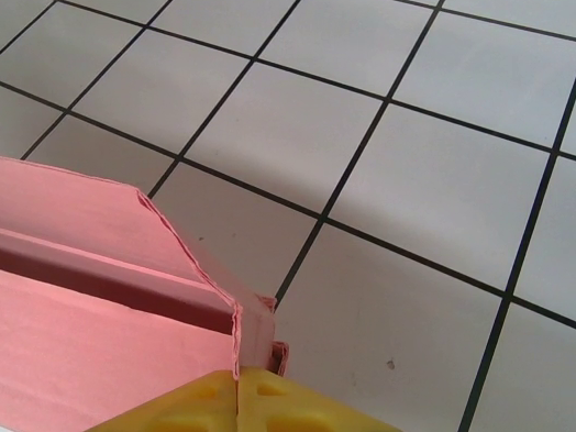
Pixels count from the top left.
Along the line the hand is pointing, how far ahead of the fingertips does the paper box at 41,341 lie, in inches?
1.2
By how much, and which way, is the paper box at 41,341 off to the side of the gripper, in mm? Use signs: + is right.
-56
